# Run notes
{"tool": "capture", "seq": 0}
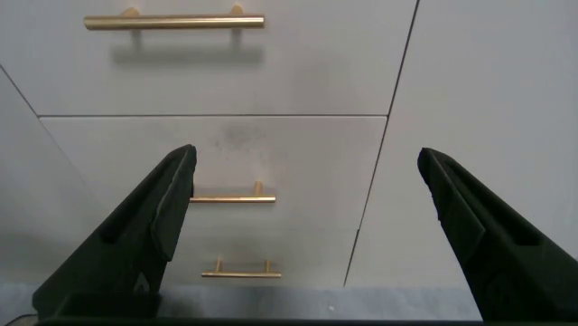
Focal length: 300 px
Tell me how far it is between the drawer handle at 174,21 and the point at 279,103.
~12.6 cm.
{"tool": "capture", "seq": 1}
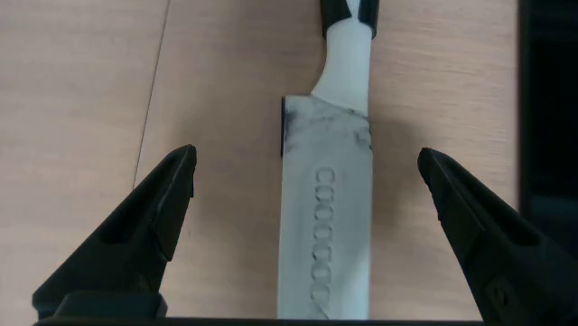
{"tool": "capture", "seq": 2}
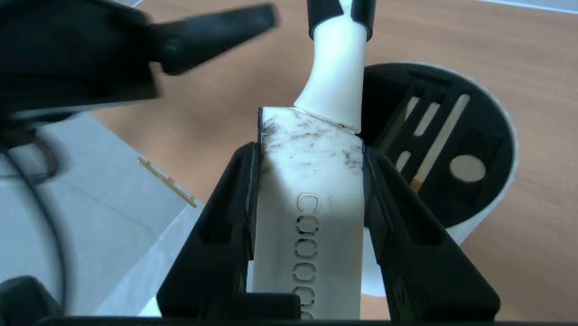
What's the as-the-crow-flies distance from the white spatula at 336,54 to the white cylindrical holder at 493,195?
~12.7 cm.
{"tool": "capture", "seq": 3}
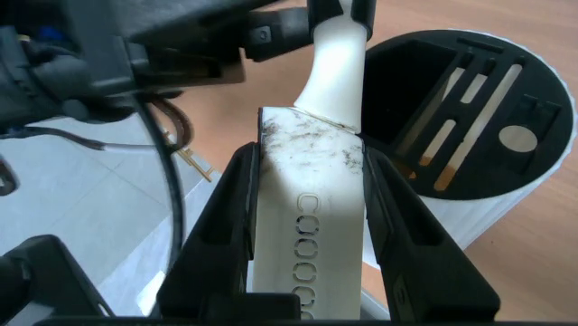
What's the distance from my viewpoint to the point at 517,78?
~19.5 cm.
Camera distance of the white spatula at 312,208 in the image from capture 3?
~12.4 cm.
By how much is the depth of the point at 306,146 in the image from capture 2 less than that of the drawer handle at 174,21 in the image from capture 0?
10.3 cm.
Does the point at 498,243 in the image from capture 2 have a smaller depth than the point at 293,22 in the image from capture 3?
Nope.
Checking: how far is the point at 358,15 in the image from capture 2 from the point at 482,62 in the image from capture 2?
~44.9 cm.
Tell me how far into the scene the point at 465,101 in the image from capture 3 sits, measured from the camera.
~20.4 cm.
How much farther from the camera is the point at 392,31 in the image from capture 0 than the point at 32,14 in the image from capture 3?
11.4 cm.
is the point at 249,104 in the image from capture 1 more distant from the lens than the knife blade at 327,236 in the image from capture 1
Yep.
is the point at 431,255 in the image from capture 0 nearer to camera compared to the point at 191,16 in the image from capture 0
Nope.
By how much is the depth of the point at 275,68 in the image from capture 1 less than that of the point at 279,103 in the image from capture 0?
15.6 cm.
